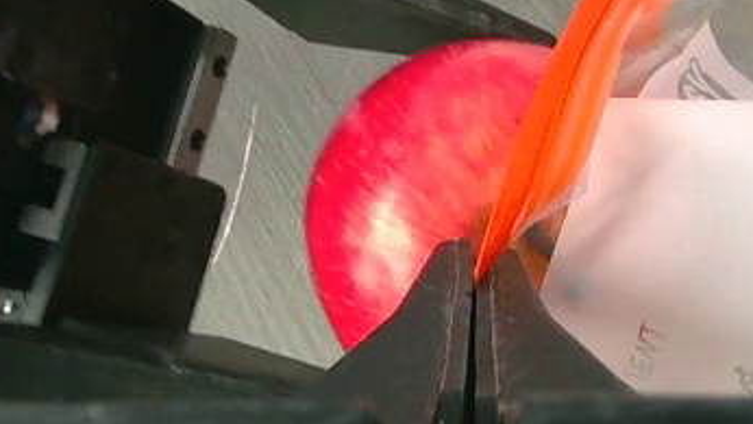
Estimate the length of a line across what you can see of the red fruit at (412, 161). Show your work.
Actual size ≈ 6.3 cm
Endpoints: (342, 345), (457, 44)
Size in the image = √((457 - 342)² + (345 - 44)²) = 322 px
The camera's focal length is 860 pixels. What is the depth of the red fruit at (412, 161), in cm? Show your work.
Depth = focal length × actual size / size in the image = 860 × 6.3 / 322 = 16.8 cm
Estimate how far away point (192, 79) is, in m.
0.213
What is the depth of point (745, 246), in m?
0.150
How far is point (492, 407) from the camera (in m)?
0.077
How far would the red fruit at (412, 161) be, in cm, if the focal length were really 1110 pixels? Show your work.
Depth = focal length × actual size / size in the image = 1110 × 6.3 / 322 = 21.7 cm
